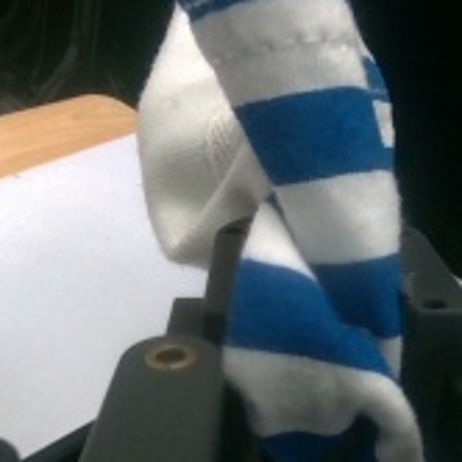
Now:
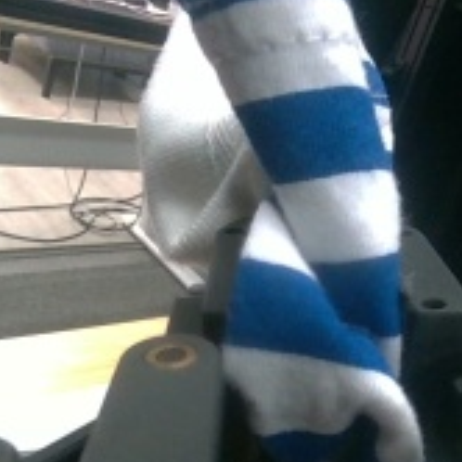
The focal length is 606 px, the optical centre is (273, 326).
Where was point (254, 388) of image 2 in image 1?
moved
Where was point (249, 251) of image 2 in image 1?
moved
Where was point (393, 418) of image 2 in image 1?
moved
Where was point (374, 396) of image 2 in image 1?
moved
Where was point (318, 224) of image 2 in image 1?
moved
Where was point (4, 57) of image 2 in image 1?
out of view
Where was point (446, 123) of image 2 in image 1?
out of view
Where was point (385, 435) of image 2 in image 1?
on the gripper
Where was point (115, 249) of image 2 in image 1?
out of view
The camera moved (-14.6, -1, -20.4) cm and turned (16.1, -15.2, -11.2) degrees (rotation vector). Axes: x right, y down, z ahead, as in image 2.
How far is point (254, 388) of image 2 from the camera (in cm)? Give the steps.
In image 1: it moved, so can't triangulate
Depth by eye ≈ 8.1 cm
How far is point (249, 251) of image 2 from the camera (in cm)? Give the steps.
In image 1: it moved, so can't triangulate
Depth by eye ≈ 8.2 cm
